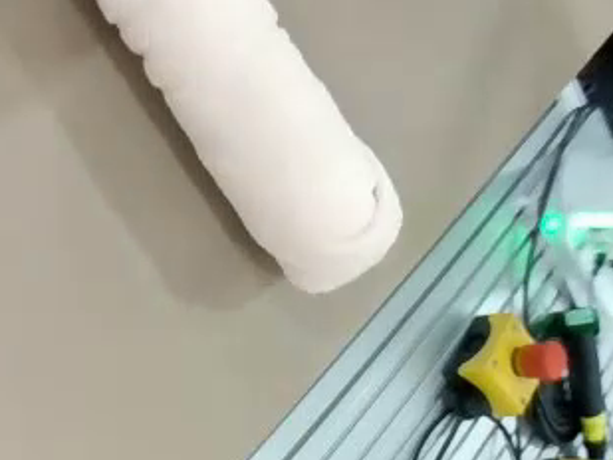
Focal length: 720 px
Please tell me the depth of the spot at pixel (46, 304) as seen from the camera. Tell me briefly.
Answer:
The camera is 32 centimeters from the spot at pixel (46, 304).
Which is closer: the spot at pixel (540, 193), the spot at pixel (122, 215)? Tell me briefly.
Answer:
The spot at pixel (122, 215).
What is the distance between the camera and the spot at pixel (252, 173)? Tell me briefly.
Answer:
Looks like 34 centimeters.
What's the z-distance of the towel near (243, 86) from the camera? Tell me briefly.
Answer:
Approximately 33 centimeters.
Which of the spot at pixel (205, 334) or the spot at pixel (12, 40) is the shorter distance from the camera? Tell me briefly.
Answer:
The spot at pixel (12, 40) sits closer.
